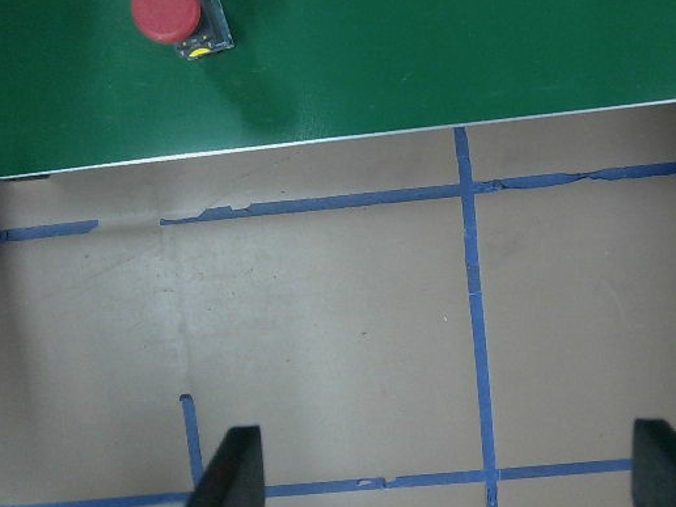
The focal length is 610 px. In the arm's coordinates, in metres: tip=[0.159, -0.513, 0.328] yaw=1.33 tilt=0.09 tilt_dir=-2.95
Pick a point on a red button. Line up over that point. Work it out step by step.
Red button: pixel (164, 0)
Going straight down, the gripper lands at: (430, 274)
Error right in the picture: about -0.155 m
Error up in the picture: about 0.182 m
Picture right, in the arm's axes = (cos(yaw), sin(yaw)) = (cos(1.33), sin(1.33)) = (0.238, 0.971)
Picture up, in the arm's axes = (-sin(yaw), cos(yaw)) = (-0.971, 0.238)
Move = error right * picture right + error up * picture up = -0.155 * (0.238, 0.971) + 0.182 * (-0.971, 0.238) = (-0.214, -0.107) m
Target = tip + move = (0.159, -0.513) + (-0.214, -0.107) = (-0.055, -0.620) m
Distance to move = sqrt((-0.214)^2 + (-0.107)^2) = 0.239 m
Lined up to begin with (within 0.02 m)? 0.239 >= 0.02, so no
